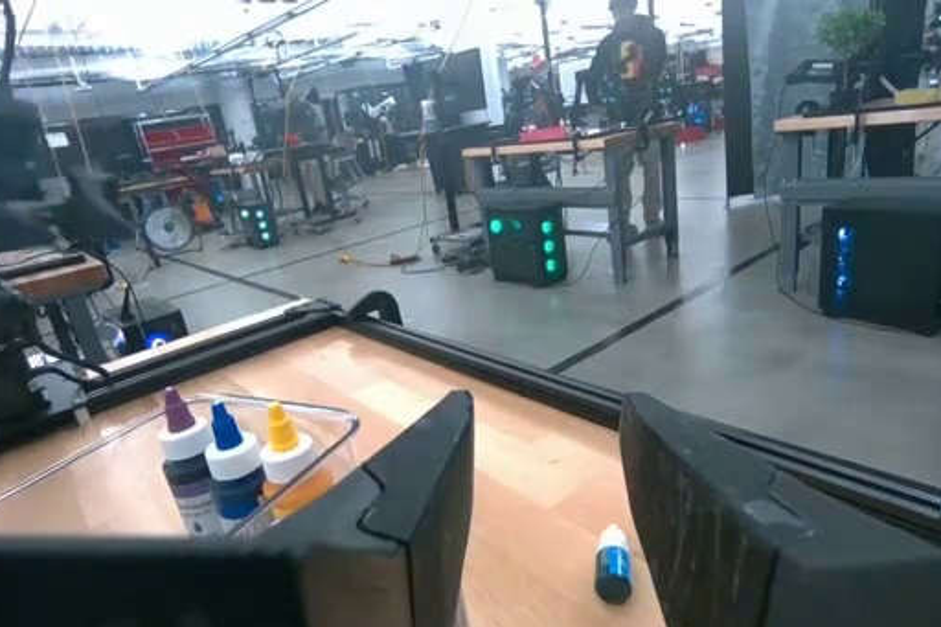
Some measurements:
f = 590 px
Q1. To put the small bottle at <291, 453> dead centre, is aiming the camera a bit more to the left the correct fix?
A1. yes

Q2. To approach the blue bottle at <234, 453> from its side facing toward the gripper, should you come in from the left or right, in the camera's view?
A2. right

